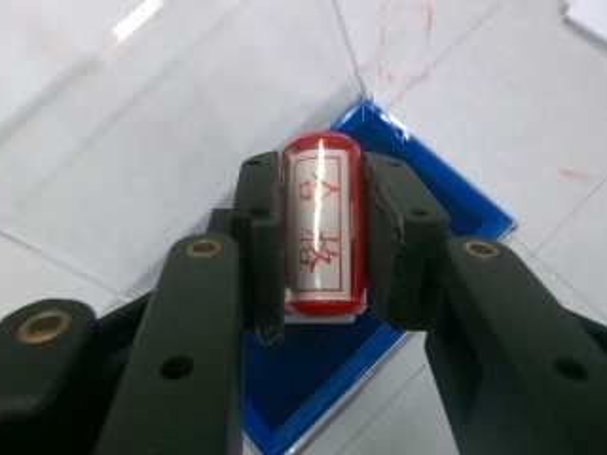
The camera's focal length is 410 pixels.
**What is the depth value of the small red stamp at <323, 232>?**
104 millimetres.

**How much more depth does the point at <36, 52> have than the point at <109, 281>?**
37 millimetres.

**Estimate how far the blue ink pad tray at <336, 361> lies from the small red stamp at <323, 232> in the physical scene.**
76 millimetres.

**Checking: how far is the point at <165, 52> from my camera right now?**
220 millimetres.

